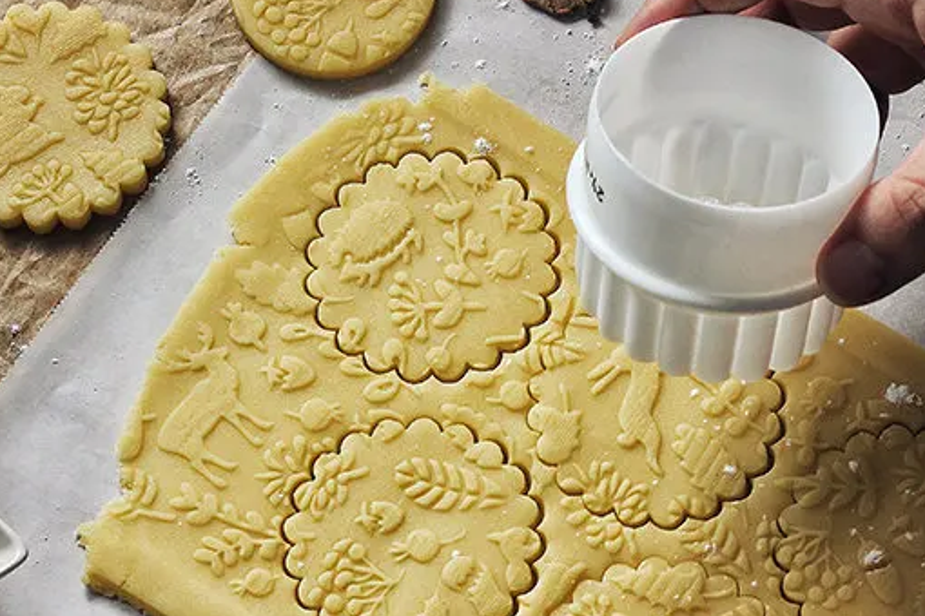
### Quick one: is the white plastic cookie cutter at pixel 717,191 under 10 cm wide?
yes

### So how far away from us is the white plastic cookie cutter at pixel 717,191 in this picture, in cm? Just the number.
72.4

